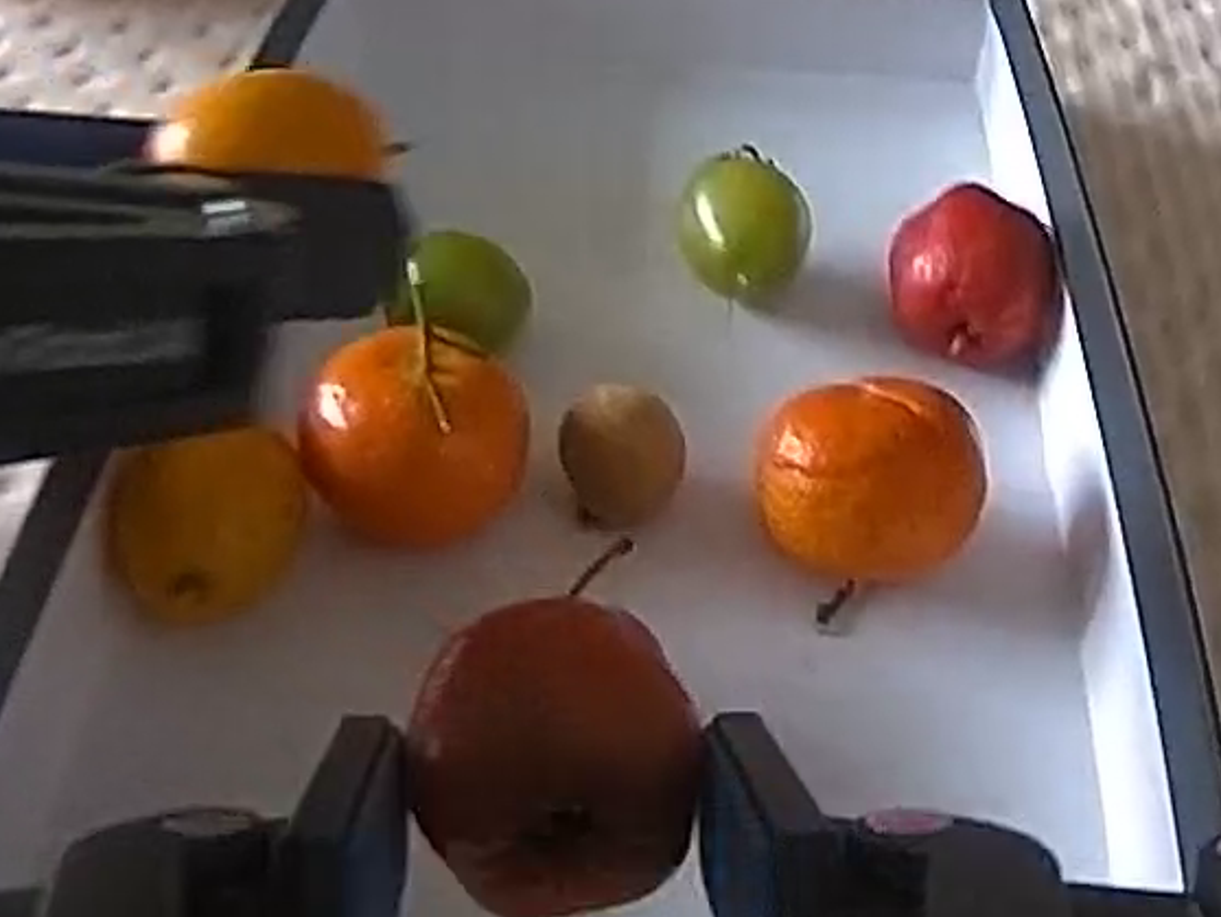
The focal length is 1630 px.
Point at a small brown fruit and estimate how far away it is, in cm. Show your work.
Position in the image: (622, 451)
Opposite edges: (622, 386), (622, 528)
Span in the image = 528 − 386 = 142 px
Real span ≈ 2.5 cm
Depth = focal length × real span / span in the image = 1630 × 2.5 / 142 = 28.7 cm
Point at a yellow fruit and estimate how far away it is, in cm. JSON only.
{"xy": [206, 524], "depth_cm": 25.8}
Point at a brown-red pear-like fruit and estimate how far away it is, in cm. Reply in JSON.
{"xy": [556, 758], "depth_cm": 12.2}
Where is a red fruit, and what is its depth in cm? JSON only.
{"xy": [972, 272], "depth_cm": 30.8}
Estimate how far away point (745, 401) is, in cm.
31.8
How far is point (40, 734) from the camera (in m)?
0.235
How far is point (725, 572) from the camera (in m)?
0.282
